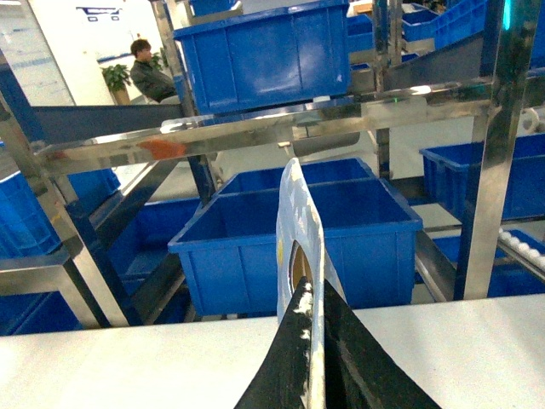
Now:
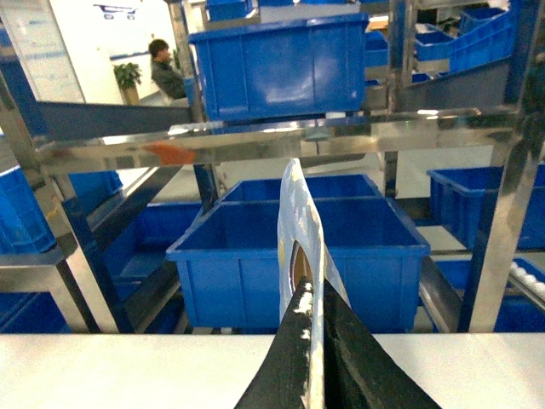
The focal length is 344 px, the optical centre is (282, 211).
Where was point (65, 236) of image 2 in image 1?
[71, 239]
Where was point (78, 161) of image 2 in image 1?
[76, 162]
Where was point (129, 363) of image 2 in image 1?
[141, 353]
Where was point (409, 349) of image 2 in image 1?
[408, 319]
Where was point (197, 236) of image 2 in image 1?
[198, 228]
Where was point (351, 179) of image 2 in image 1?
[345, 163]
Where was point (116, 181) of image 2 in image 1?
[114, 180]
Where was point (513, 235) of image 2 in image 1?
[499, 202]
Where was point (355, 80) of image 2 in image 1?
[339, 64]
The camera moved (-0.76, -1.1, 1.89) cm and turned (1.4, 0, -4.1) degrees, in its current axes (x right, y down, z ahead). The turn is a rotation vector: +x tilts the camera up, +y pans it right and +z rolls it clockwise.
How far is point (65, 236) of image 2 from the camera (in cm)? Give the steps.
Same point in image 1: (71, 239)
Lens distortion: small
With the camera's turn undone = (71, 239) rotated by (-1.4, 0, 4.1) degrees = (69, 232)
Disparity in x = 69 - 65 = 4 px, too small to triangulate
Depth by eye ≈ 54.2 cm
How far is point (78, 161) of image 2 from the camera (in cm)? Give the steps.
Same point in image 1: (76, 162)
Lens distortion: small
With the camera's turn undone = (76, 162) rotated by (-1.4, 0, 4.1) degrees = (80, 156)
Disparity in y = 156 - 161 = -5 px, too small to triangulate
Depth by eye ≈ 47.6 cm
